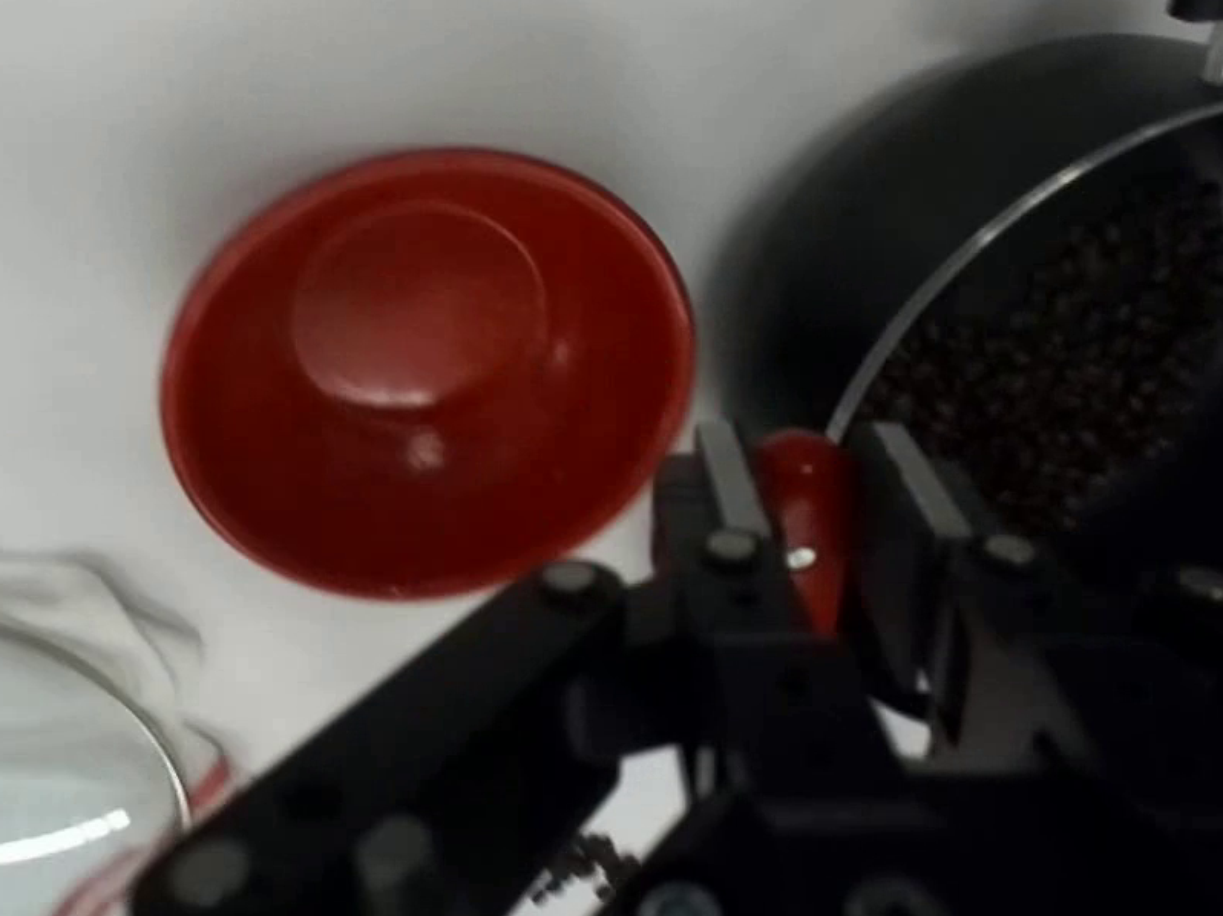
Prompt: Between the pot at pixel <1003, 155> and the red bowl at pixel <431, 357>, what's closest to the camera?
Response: The pot.

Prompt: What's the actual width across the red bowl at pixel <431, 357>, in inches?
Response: 6.1 in.

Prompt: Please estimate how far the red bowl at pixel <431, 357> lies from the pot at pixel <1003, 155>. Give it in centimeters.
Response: 19.6 cm.

